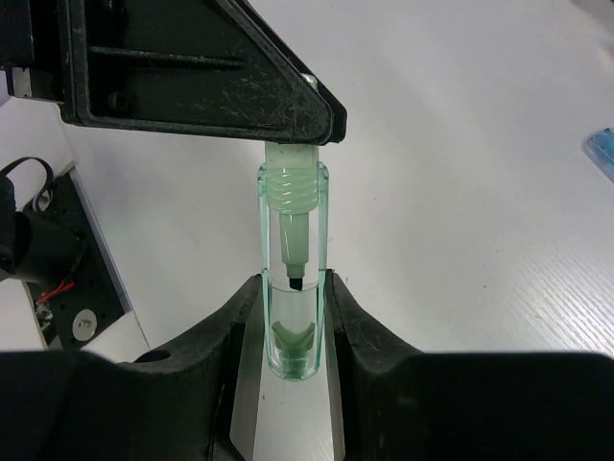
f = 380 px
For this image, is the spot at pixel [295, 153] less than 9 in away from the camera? Yes.
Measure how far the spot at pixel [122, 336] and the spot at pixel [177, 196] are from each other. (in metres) 0.144 m.
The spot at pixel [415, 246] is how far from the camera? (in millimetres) 289 mm.
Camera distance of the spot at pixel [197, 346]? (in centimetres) 8.0 cm.
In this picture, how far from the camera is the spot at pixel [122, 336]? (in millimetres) 357 mm.
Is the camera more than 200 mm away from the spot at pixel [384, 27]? Yes.
